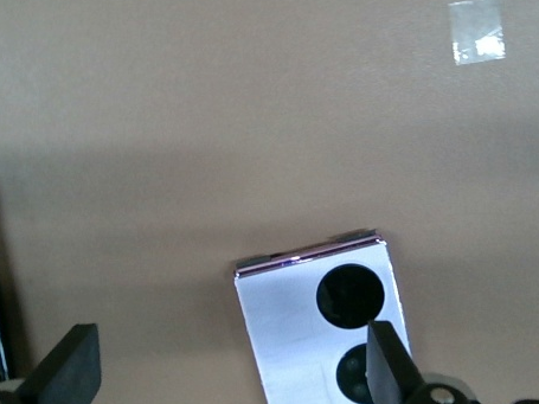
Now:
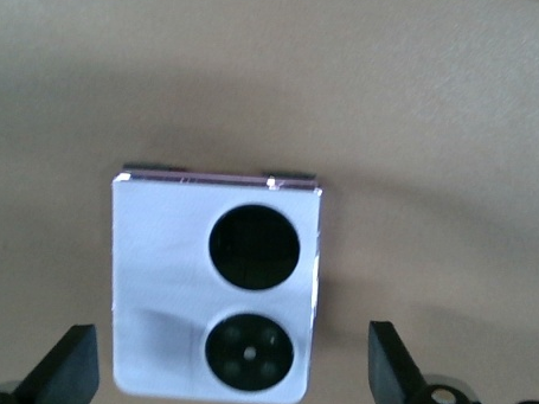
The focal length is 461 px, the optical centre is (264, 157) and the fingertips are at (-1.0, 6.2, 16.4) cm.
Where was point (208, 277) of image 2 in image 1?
[323, 328]
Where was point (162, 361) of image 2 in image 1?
[308, 401]
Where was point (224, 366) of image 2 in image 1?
[354, 390]
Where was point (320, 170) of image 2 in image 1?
[376, 223]
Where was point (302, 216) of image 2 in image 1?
[377, 262]
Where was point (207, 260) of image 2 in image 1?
[319, 315]
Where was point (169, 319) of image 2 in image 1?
[304, 367]
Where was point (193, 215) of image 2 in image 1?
[300, 286]
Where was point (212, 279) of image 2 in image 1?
[326, 328]
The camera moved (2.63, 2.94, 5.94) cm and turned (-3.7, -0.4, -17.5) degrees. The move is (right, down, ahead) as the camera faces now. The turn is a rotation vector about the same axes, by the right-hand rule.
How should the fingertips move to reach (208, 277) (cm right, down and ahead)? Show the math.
In image 1: (323, 328)
Lens distortion: small
Without the rotation = (323, 328) rotated by (3.7, 0.4, 17.5) degrees = (276, 305)
Shift in x = 276 - 208 = 68 px
Pixels from centre = 276 - 264 = 12 px
Depth = (focal length * move right - pixels from centre * move ahead) / shift = (461 * 2.63 - 12 * 5.94) / 68 = (1212.43 - 71.28) / 68 = 1141.15 / 68 = 16.8 cm
Right of the camera = (x - centre x) * depth / focal length = (208 - 264) * 16.8 / 461 = -2.0 cm
Down from the camera = (y - centre y) * depth / focal length = (277 - 157) * 16.8 / 461 = 4.4 cm
From the fingertips = (right, down, depth) - fingertips = (-2.0, 4.4, 16.8) - (-1.0, 6.2, 16.4) = (-1.0, -1.8, 0.4) cm
Is that point where the fingertips would close? no
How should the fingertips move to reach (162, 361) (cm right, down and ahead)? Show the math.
In image 1: (308, 401)
Lens distortion: small
Without the rotation = (308, 401) rotated by (3.7, 0.4, 17.5) degrees = (241, 367)
Shift in x = 241 - 162 = 79 px
Pixels from centre = 241 - 264 = -23 px
Depth = (focal length * move right - pixels from centre * move ahead) / shift = (461 * 2.63 - (-23) * 5.94) / 79 = (1212.43 - (-136.62)) / 79 = 1349.05 / 79 = 17.1 cm
Right of the camera = (x - centre x) * depth / focal length = (162 - 264) * 17.1 / 461 = -3.8 cm
Down from the camera = (y - centre y) * depth / focal length = (361 - 157) * 17.1 / 461 = 7.6 cm
From the fingertips = (right, down, depth) - fingertips = (-3.8, 7.6, 17.1) - (-1.0, 6.2, 16.4) = (-2.8, 1.4, 0.7) cm
Is that point where the fingertips would close? maybe
